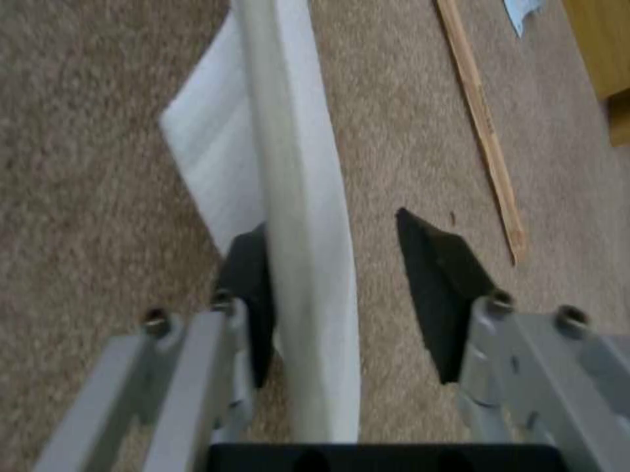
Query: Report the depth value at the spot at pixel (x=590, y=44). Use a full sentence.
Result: The picture puts the spot at pixel (x=590, y=44) at a depth of 0.631 m.
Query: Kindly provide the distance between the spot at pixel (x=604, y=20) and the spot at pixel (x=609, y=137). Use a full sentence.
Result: A string stretched from the spot at pixel (x=604, y=20) to the spot at pixel (x=609, y=137) would measure 0.236 m.
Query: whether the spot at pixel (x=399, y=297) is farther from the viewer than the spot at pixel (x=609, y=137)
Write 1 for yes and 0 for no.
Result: 0
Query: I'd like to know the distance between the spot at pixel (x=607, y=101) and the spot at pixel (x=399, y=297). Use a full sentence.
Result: The spot at pixel (x=607, y=101) and the spot at pixel (x=399, y=297) sit about 0.767 m from each other.
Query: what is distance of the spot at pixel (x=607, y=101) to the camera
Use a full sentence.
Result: The estimated depth of the spot at pixel (x=607, y=101) from the camera is 0.686 m.
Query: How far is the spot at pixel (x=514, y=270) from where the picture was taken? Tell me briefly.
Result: The depth of the spot at pixel (x=514, y=270) is 0.393 m.
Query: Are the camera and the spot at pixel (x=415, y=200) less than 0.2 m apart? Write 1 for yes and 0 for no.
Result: 0
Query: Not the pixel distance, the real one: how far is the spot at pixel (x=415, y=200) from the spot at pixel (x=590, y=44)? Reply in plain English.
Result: Straight-line distance, the spot at pixel (x=415, y=200) to the spot at pixel (x=590, y=44): 0.637 m.
